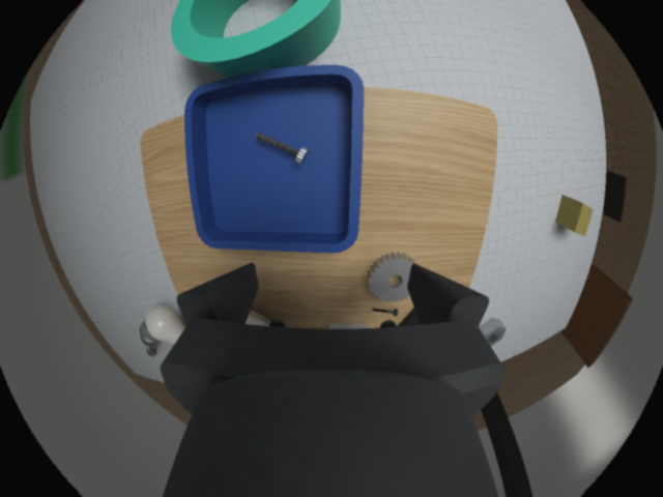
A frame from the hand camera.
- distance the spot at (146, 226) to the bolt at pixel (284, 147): 7 inches.
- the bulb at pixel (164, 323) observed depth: 7 inches.
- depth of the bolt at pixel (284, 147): 5 inches.
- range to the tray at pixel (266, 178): 6 inches.
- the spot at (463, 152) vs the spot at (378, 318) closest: The spot at (463, 152).
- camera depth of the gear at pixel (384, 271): 7 inches.
